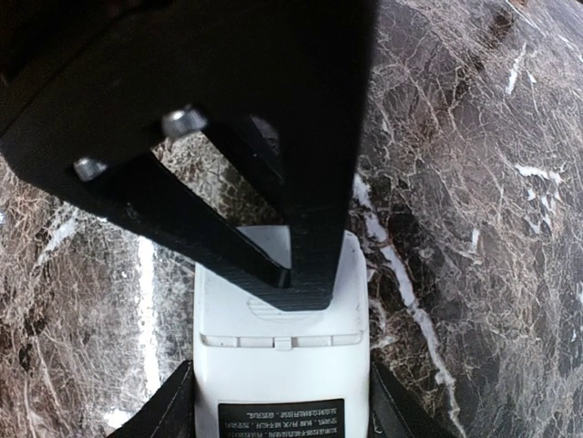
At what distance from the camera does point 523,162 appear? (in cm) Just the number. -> 12.8
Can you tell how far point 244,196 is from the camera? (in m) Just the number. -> 0.118
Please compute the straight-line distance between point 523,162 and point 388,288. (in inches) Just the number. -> 4.1
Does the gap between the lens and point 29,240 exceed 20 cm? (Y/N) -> N
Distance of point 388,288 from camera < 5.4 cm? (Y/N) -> N
